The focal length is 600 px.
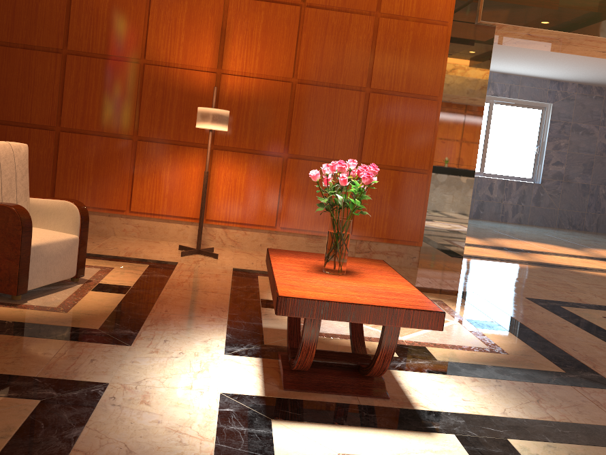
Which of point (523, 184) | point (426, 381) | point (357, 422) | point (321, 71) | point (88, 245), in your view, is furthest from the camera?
point (523, 184)

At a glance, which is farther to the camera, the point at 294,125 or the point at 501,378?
the point at 294,125

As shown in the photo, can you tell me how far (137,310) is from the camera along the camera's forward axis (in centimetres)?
389

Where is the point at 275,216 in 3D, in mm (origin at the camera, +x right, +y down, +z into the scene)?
(-299, -123, 6531)

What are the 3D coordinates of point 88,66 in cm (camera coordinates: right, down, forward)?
(-222, -167, 613)

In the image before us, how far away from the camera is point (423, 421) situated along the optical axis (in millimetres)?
2779

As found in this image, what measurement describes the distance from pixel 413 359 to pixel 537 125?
12.4m

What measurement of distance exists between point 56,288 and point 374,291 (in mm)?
2437

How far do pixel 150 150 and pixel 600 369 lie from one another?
4563 millimetres

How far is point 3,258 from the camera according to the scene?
3.71 metres

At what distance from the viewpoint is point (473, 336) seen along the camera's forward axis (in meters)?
4.28

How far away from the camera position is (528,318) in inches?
198

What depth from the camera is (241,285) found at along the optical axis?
4940mm

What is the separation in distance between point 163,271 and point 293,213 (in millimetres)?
1896

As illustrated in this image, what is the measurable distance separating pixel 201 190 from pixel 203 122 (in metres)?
1.09

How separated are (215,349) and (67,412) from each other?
3.41 ft

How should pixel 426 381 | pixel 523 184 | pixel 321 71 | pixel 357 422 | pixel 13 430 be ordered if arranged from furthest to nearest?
pixel 523 184 > pixel 321 71 > pixel 426 381 > pixel 357 422 > pixel 13 430

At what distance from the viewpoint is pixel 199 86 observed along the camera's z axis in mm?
6263

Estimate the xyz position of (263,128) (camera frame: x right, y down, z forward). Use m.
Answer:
(-0.42, -1.06, 6.39)

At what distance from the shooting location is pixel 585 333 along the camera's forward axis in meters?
4.77

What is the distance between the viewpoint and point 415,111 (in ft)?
21.4

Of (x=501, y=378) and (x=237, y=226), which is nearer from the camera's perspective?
(x=501, y=378)

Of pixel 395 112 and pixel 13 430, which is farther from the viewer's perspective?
pixel 395 112
